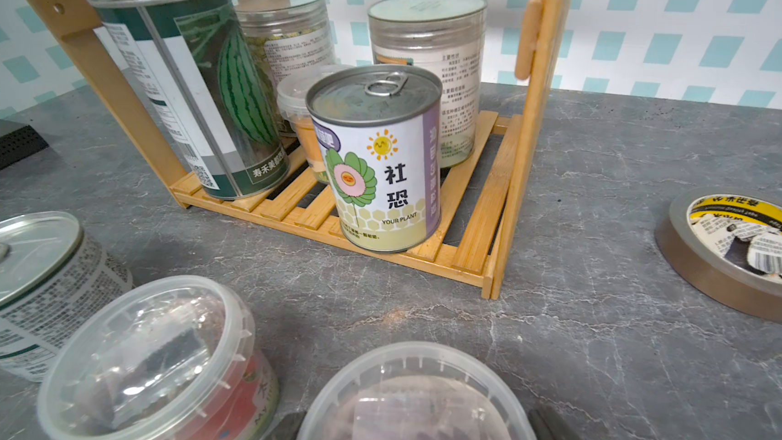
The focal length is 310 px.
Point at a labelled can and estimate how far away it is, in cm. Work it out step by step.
Position in the image: (374, 107)
Edge pixels: (323, 158), (437, 159)
Size in pixels = √((437 - 323)² + (159 - 158)²) = 114 px
True size ≈ 6.5 cm
Distance = focal length · true size / size in pixels = 310 · 6.5 / 114 = 17.7 cm
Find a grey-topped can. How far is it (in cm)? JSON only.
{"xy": [54, 276], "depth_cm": 15.9}
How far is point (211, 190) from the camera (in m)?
0.250
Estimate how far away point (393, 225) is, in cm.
19.2
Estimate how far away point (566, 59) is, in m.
0.423
